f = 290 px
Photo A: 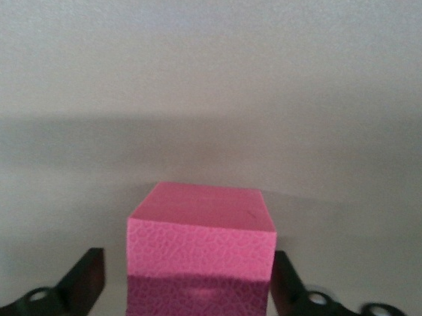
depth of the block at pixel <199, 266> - 11.9 cm
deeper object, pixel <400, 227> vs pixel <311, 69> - pixel <400, 227>
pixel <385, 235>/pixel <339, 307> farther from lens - pixel <385, 235>
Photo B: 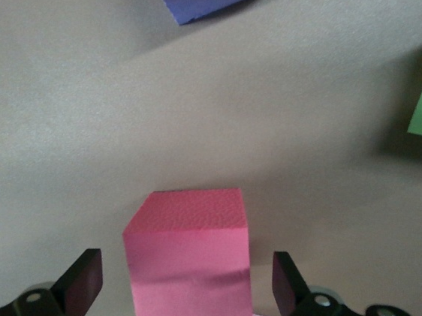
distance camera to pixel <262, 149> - 18.6 cm
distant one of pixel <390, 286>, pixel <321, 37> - pixel <390, 286>
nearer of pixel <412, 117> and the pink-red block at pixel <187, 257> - the pink-red block at pixel <187, 257>
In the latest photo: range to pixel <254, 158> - 18.8 cm
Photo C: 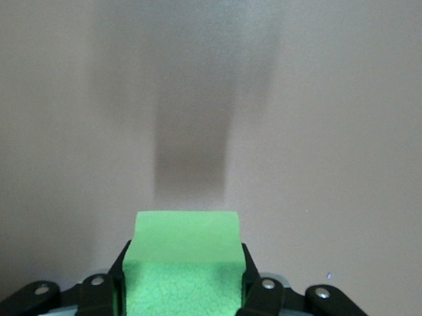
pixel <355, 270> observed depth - 28.4 cm
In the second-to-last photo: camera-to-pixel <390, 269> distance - 20.1 cm
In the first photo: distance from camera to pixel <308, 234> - 17.7 cm
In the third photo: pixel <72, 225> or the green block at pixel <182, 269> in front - the green block at pixel <182, 269>
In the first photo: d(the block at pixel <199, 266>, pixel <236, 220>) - 2.4 cm
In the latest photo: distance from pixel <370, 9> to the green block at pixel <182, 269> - 24.5 cm
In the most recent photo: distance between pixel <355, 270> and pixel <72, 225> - 27.2 cm
